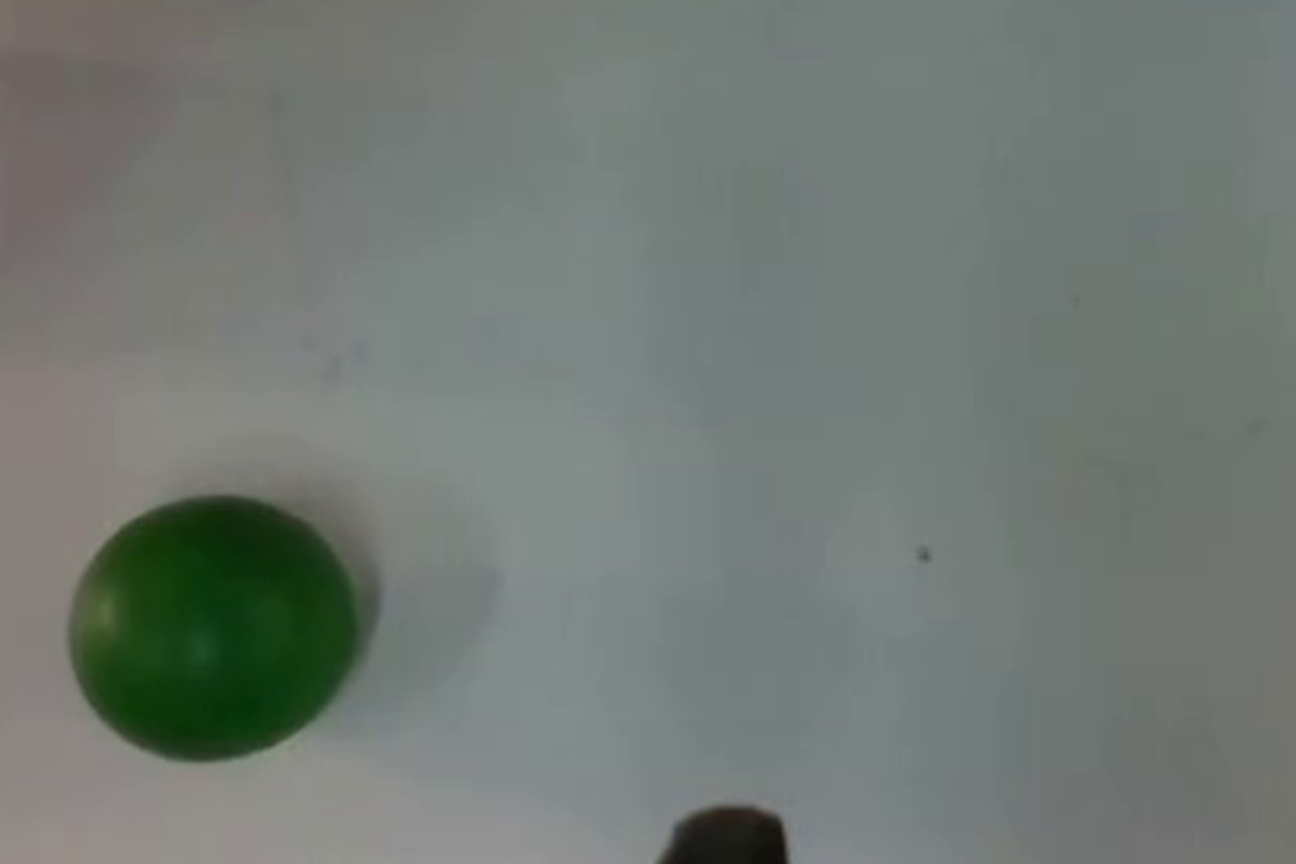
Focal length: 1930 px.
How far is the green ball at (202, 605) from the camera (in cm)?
32.2
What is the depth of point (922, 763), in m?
0.34
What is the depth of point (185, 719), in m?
0.31
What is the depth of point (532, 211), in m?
0.37
